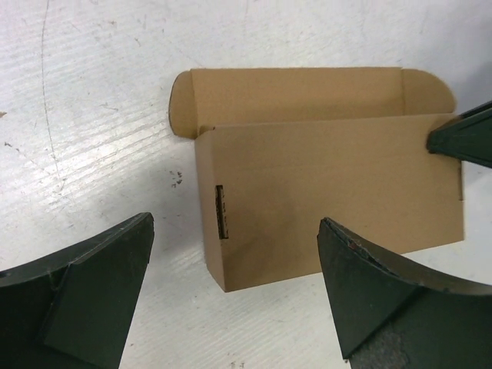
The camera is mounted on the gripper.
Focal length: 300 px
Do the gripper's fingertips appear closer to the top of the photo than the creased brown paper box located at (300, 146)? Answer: no
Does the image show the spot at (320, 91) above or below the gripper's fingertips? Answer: above
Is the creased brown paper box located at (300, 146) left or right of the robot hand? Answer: right
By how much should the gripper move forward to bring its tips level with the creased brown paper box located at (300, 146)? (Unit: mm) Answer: about 49 mm
